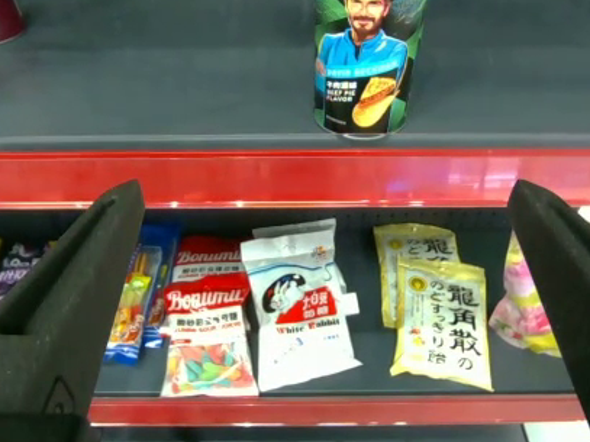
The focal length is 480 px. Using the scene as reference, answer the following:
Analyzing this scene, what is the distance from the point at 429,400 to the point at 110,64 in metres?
0.556

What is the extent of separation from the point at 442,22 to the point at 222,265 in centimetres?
46.9

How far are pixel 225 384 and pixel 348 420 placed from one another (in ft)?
0.581

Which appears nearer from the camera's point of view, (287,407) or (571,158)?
(571,158)

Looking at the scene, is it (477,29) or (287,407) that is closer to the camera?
(477,29)

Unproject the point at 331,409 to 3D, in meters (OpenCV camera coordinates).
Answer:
(0.049, 0.253, 0.645)

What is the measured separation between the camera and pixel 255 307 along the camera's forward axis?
2.256 ft

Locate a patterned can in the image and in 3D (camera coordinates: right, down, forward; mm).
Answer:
(368, 39), at (42, -104, 270)

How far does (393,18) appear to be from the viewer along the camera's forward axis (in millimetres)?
263

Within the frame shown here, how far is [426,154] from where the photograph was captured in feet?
1.045

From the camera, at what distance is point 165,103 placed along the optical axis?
35.9 cm

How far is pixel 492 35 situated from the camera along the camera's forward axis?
43.9cm

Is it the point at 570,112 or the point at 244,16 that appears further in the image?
the point at 244,16

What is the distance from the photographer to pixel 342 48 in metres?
0.278

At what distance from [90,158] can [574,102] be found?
1.157 ft

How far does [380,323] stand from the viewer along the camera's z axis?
70.9 centimetres

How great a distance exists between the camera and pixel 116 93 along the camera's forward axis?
1.217 ft

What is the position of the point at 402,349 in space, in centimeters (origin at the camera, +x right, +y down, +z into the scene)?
(14.7, 17.7, 65.9)
